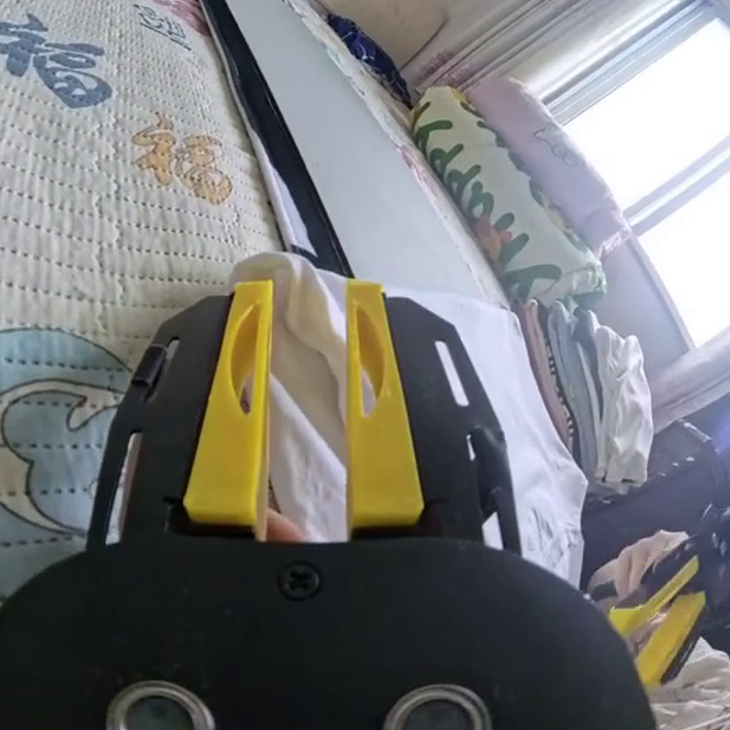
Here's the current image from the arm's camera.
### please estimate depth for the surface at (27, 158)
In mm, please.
208 mm

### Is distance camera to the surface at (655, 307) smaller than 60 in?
no

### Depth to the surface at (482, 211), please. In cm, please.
231.4 cm

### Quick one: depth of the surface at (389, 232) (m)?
0.779 m

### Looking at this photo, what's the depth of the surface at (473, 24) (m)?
3.149 m

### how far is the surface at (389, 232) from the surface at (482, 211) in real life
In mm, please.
1820 mm

